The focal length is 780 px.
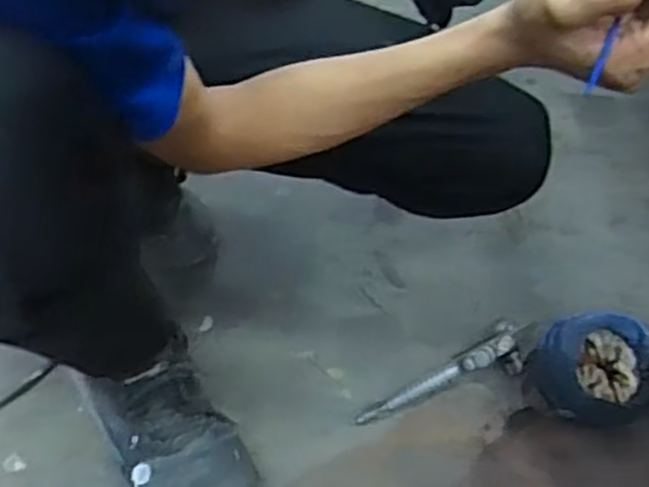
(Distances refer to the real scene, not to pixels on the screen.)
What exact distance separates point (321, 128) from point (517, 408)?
1.362 ft

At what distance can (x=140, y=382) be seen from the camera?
69.8cm

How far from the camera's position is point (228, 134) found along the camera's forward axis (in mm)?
577

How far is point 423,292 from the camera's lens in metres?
0.913

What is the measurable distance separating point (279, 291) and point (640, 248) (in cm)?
46.3

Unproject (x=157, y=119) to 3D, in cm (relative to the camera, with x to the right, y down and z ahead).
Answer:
(-10.3, -7.6, 48.2)

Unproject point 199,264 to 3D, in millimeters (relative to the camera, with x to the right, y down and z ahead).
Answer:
(-142, 24, 893)

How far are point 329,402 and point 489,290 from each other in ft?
0.790

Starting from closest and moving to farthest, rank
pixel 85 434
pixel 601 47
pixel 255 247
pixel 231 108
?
1. pixel 601 47
2. pixel 231 108
3. pixel 85 434
4. pixel 255 247

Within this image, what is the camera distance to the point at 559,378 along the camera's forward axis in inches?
27.69

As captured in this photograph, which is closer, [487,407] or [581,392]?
[581,392]

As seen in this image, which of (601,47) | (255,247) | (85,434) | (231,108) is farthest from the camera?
(255,247)

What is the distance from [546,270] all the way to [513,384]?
161 millimetres

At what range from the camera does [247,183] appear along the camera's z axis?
104.1cm

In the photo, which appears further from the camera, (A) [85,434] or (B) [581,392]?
(A) [85,434]

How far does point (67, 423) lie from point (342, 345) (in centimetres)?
29.4

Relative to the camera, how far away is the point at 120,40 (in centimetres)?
42.5

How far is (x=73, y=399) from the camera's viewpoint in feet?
2.630

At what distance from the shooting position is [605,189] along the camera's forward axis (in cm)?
103.9

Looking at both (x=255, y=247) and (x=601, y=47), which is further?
(x=255, y=247)

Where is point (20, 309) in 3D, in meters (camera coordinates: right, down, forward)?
(-0.146, 0.032, 0.376)

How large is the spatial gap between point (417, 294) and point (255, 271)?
19.0cm

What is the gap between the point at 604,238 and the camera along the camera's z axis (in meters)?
0.983
